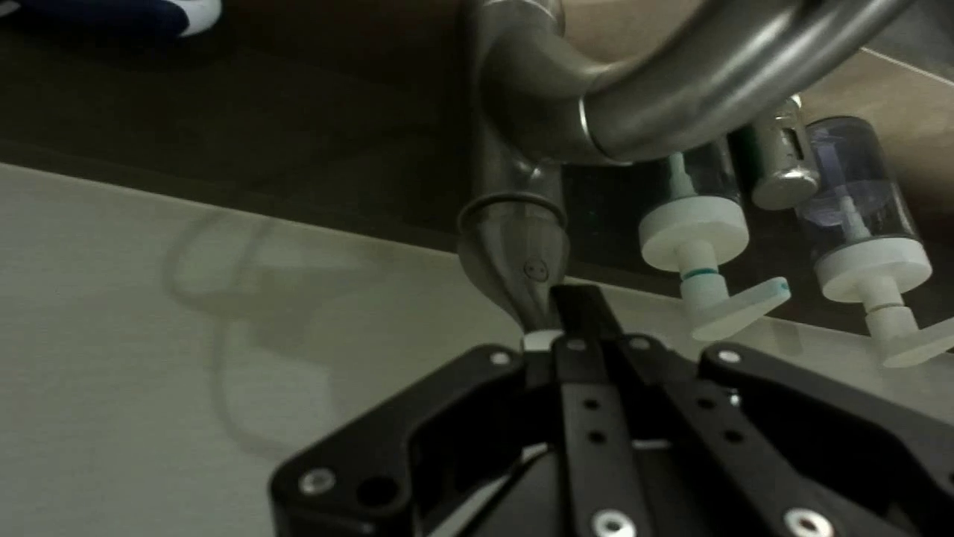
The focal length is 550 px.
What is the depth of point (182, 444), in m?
0.260
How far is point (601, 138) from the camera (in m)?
0.163
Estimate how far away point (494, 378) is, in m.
0.113
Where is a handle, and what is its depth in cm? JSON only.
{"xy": [724, 314], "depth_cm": 27.3}
